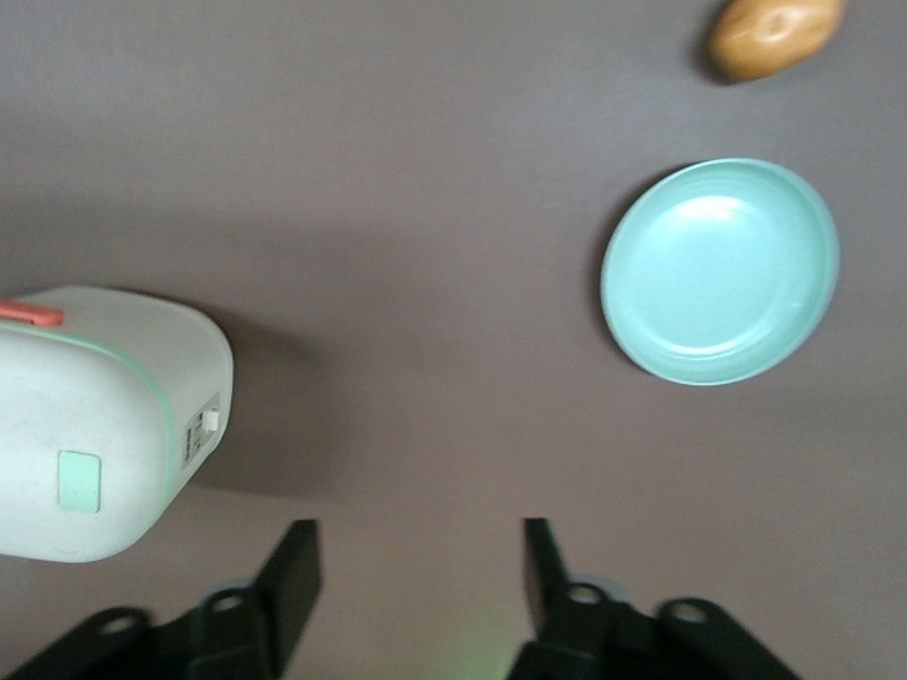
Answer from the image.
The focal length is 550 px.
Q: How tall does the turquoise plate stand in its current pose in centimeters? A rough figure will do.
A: It's 2 cm tall.
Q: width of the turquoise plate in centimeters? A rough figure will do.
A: Roughly 20 cm.
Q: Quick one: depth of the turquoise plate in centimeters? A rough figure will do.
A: Roughly 48 cm from the viewpoint.
